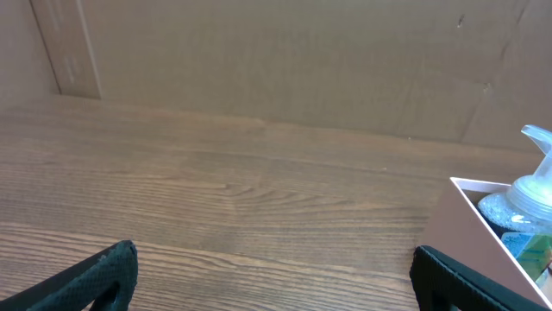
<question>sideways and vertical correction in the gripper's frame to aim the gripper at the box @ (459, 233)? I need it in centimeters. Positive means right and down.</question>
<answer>17.1, 10.7</answer>
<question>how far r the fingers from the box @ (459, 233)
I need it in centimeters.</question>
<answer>24.1</answer>
